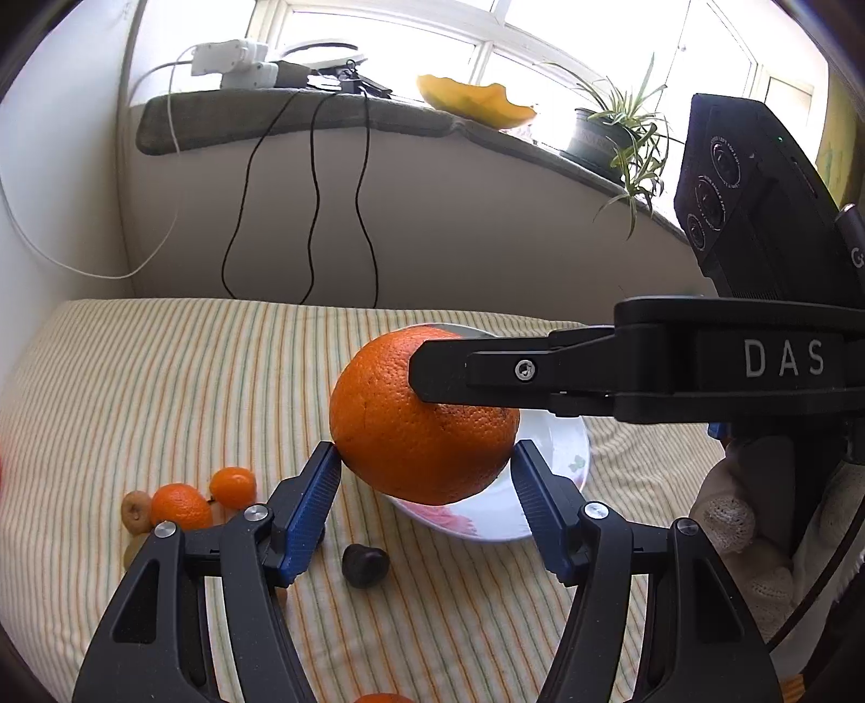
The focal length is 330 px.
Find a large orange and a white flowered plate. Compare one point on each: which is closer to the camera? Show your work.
Large orange: pixel (416, 450), depth ~ 10.0 cm
White flowered plate: pixel (491, 504), depth ~ 19.0 cm
Comparison: 10.0 < 19.0
Answer: large orange
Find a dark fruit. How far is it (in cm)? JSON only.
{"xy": [365, 564], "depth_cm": 14.0}
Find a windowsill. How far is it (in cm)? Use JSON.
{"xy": [208, 118], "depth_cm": 23.0}
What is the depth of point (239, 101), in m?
0.232
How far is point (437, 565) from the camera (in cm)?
16.3
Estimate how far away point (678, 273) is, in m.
0.560
